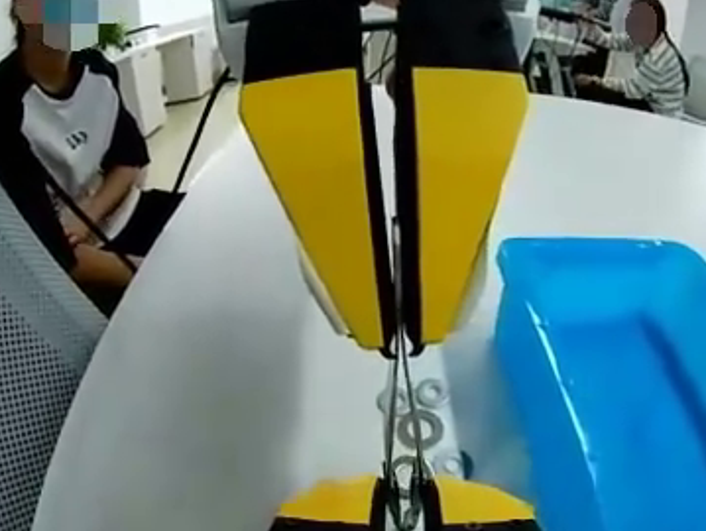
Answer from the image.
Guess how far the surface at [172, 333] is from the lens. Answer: It's 0.218 m away.
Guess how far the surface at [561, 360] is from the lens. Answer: It's 0.184 m away.
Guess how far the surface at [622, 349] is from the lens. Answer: It's 0.185 m away.
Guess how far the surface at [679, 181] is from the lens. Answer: It's 0.365 m away.
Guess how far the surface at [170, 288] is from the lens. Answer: It's 0.250 m away.
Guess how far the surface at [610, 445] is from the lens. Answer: It's 0.142 m away.
